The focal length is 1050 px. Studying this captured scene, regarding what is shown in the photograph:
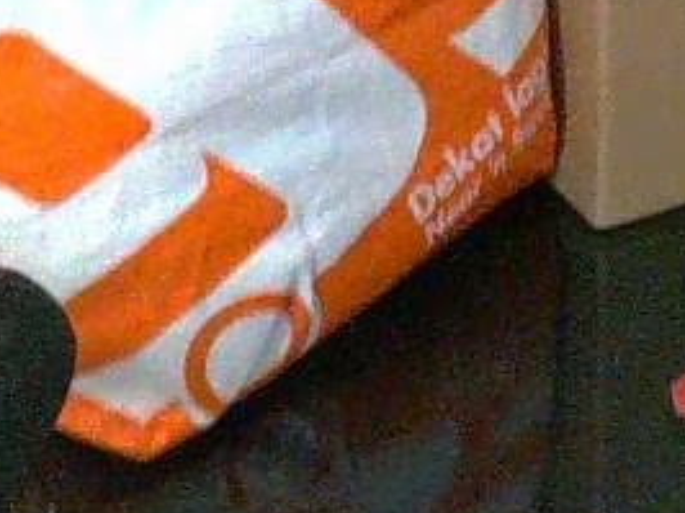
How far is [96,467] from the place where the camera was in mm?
422

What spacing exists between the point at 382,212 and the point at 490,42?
8.0 cm

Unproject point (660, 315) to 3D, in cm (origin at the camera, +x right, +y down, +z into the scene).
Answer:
(13.3, 2.5, 44.5)

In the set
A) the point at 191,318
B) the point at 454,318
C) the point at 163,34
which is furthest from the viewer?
the point at 454,318

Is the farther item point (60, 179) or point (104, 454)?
point (104, 454)

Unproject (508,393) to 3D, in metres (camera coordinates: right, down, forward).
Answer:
(0.066, 0.055, 0.423)

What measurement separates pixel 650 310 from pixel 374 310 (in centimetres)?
11.7

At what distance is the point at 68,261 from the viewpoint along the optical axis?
360mm

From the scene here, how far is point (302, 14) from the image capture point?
359 mm

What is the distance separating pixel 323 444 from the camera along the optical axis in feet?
1.367

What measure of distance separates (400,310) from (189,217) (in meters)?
0.131

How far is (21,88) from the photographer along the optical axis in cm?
32.7

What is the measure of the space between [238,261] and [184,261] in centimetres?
2.1

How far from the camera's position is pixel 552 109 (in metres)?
0.474

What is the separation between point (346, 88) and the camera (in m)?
0.384

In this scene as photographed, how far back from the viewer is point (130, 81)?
13.33 inches

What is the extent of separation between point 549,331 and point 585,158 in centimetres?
8.5

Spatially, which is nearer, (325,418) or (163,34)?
(163,34)

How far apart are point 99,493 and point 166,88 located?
0.168m

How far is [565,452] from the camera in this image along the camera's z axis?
0.397m

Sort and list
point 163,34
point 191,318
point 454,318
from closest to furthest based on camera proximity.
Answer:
point 163,34
point 191,318
point 454,318

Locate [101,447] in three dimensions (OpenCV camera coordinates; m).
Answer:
(-0.100, 0.079, 0.431)
